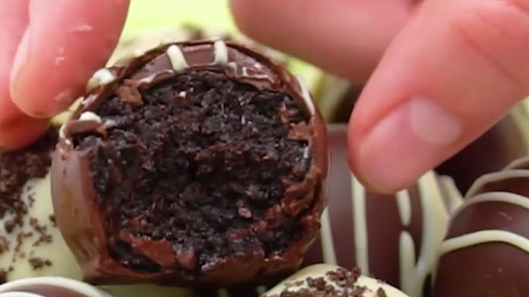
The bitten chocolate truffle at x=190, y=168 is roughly 3.4 centimeters across.
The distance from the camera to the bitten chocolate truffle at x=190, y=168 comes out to 18.6 centimeters.
